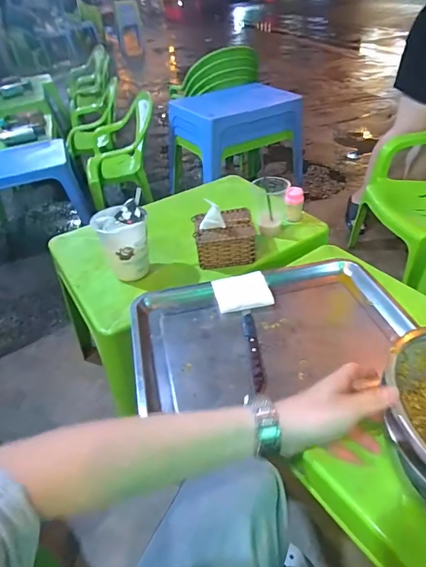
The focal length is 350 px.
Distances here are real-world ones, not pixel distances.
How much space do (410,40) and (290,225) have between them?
42.78 inches

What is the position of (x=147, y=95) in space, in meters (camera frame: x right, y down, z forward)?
(-0.346, -0.992, 1.873)

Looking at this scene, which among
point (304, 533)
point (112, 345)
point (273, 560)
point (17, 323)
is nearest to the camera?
point (273, 560)

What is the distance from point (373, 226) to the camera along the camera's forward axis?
1667 millimetres

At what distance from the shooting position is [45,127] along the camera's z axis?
1.93 metres

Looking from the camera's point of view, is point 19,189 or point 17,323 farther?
point 19,189

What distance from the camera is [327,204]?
82.37 inches

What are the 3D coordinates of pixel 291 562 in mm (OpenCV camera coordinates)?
(164, 581, 739)

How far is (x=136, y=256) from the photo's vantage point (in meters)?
0.73

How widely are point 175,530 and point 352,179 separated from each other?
7.845 feet

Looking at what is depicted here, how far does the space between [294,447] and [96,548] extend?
0.76m

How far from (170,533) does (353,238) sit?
4.620ft

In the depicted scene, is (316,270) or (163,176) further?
(163,176)

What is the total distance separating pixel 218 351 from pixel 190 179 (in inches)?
89.39

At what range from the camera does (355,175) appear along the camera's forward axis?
241.6 cm

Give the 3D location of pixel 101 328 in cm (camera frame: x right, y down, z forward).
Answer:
(-21.2, 8.6, 67.3)

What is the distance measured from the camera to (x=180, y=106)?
171.8 centimetres

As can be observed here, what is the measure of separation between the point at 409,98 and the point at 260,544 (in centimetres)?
162.4

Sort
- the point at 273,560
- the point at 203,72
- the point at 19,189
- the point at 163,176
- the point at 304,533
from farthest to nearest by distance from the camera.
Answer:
1. the point at 163,176
2. the point at 19,189
3. the point at 203,72
4. the point at 304,533
5. the point at 273,560

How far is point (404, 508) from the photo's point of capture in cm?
42.8

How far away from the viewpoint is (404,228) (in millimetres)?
1240

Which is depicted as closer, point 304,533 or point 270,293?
point 270,293

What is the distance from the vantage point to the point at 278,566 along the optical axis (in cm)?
43.3
